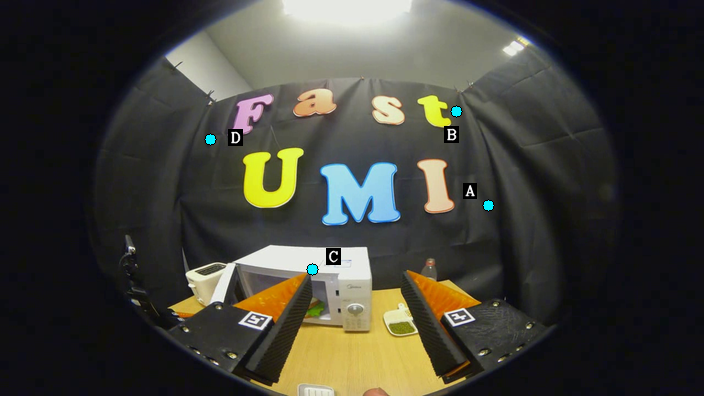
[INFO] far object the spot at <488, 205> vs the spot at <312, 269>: spot at <488, 205>
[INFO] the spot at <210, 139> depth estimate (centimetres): 76.0
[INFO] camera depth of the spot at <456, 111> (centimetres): 83.3
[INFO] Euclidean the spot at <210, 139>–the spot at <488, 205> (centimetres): 162.9
